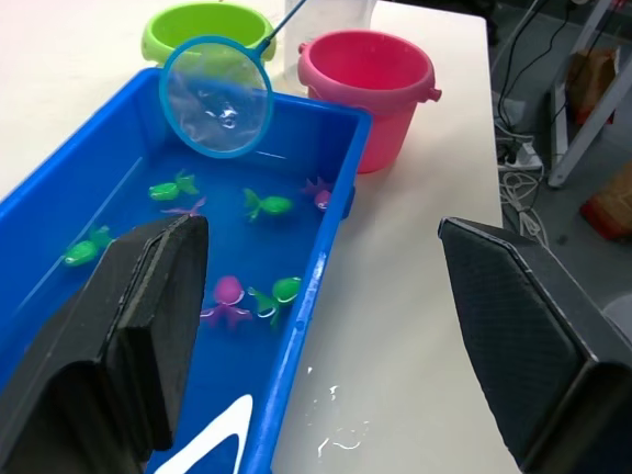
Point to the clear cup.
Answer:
(333, 3)

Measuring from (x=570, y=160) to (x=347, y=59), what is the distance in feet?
3.485

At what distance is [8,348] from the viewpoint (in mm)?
234

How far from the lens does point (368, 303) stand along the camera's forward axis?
11.33 inches

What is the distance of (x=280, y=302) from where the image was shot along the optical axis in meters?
0.274

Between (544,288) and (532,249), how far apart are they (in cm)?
1.0

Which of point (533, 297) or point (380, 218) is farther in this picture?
point (380, 218)

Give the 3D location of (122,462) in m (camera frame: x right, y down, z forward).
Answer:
(-0.029, 0.033, 0.062)

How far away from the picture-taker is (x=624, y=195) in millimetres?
1098

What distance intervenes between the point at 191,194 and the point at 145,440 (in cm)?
27.9

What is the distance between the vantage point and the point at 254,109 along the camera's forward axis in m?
0.312

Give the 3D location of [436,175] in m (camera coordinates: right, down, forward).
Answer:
(0.109, -0.057, 0.397)

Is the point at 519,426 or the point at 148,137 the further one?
the point at 148,137

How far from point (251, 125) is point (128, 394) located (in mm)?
277

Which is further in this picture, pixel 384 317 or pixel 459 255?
pixel 384 317

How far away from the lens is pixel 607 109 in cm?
108.6

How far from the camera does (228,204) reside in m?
0.322

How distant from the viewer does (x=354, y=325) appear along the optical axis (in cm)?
27.4
